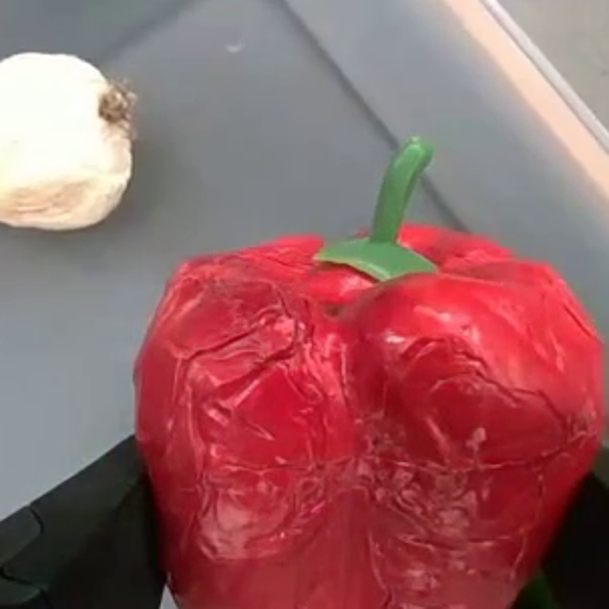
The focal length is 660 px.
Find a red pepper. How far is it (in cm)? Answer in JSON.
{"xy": [368, 465], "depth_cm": 7.8}
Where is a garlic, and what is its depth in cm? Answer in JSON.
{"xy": [27, 145], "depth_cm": 15.0}
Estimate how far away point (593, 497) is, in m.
0.083
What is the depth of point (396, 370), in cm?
7.3
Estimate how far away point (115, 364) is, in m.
0.179
